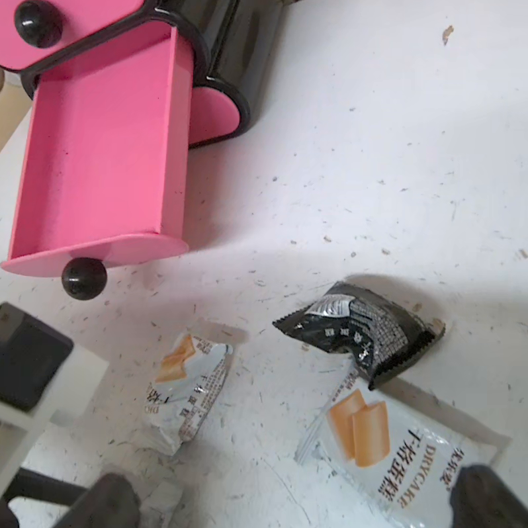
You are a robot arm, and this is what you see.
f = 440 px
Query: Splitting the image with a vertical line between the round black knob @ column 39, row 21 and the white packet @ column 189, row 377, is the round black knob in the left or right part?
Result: Left.
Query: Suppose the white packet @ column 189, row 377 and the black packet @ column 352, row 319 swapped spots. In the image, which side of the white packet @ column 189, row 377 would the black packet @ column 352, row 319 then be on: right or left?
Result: Left.
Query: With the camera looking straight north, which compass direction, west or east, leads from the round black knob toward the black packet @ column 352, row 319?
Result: East.
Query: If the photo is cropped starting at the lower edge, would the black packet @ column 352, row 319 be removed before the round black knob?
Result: Yes.
